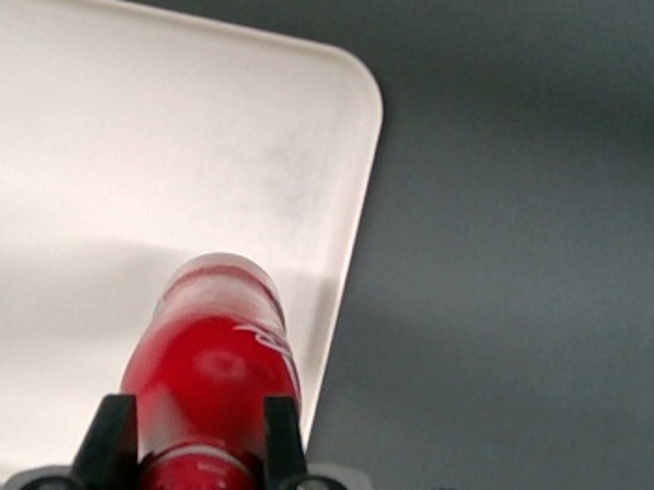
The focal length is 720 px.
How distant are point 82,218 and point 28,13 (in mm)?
112

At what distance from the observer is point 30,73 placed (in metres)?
0.357

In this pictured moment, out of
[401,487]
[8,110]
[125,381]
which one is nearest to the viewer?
[125,381]

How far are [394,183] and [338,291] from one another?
65 millimetres

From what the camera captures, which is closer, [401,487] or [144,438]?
[144,438]

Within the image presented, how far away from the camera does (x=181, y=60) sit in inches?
14.41

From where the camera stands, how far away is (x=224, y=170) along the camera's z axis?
14.85 inches

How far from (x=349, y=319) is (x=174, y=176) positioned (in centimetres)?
12.2

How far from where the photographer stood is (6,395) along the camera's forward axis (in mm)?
380

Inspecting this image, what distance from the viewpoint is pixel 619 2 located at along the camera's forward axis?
15.42 inches

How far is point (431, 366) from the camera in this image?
1.339 feet

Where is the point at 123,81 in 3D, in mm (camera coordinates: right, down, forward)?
(-107, -86, 364)

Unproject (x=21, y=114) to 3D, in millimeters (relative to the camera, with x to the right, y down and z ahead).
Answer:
(-162, -69, 359)

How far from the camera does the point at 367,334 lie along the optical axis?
401 millimetres

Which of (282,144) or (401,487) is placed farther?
(401,487)

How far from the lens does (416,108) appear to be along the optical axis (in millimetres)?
386

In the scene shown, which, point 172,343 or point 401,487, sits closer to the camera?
point 172,343

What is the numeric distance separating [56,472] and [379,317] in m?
0.294

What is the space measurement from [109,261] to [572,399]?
26.5 cm

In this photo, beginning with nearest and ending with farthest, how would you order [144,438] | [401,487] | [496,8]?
[144,438]
[496,8]
[401,487]

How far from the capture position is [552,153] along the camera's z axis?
1.309ft

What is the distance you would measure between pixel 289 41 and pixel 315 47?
1.4 cm

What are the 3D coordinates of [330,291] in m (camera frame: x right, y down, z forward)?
(0.001, 0.025, 0.393)
